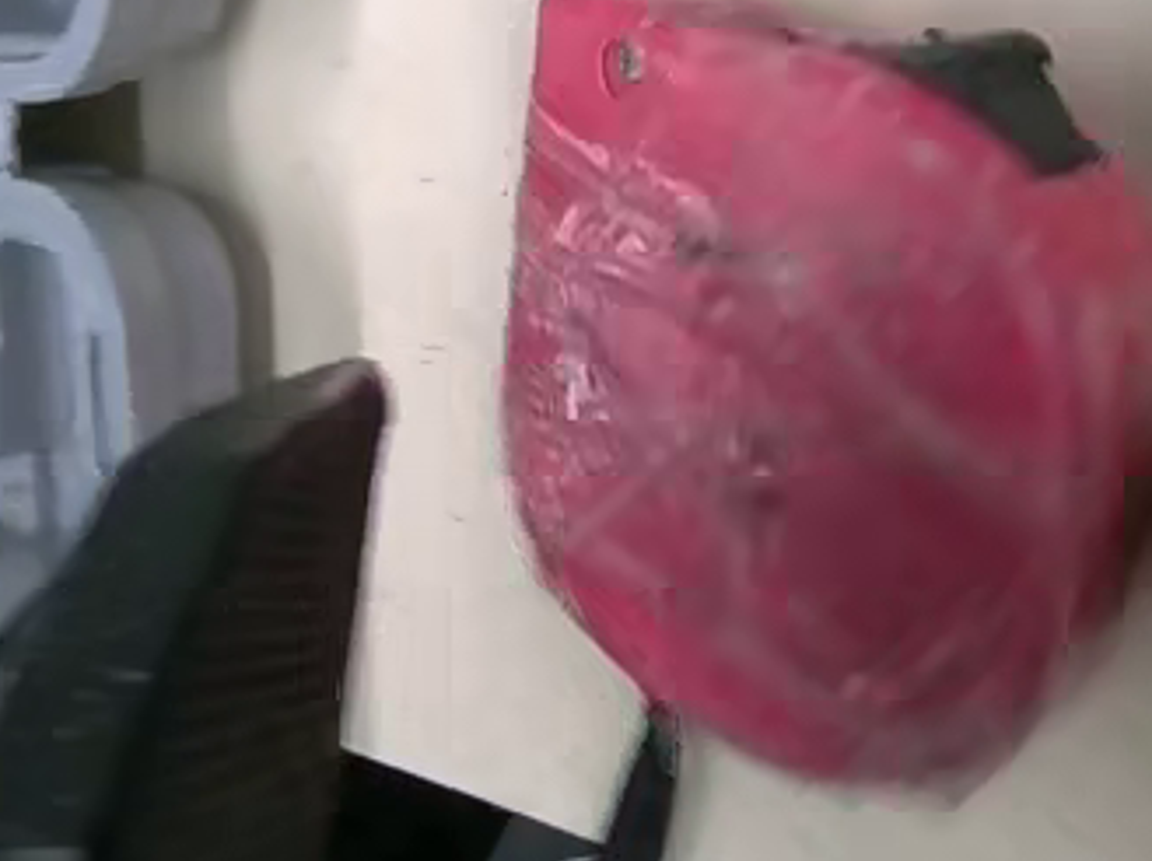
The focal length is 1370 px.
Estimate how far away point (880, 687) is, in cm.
8.8
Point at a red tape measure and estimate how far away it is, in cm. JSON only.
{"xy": [831, 383], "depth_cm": 8.7}
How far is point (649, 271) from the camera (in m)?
0.10
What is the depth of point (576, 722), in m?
0.15
